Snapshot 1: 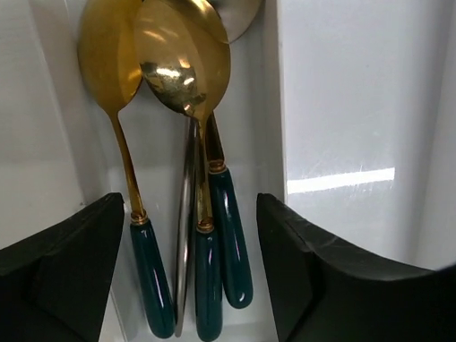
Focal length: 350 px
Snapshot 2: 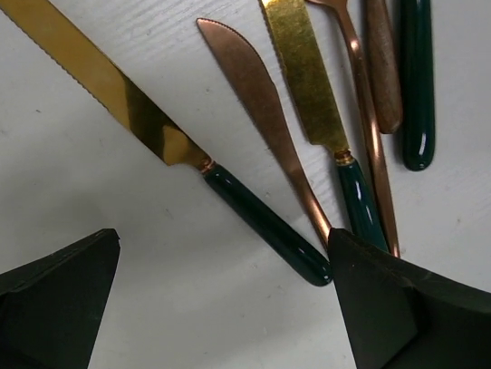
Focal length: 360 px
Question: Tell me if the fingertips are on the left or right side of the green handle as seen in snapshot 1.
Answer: right

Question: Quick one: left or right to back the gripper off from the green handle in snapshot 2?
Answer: left

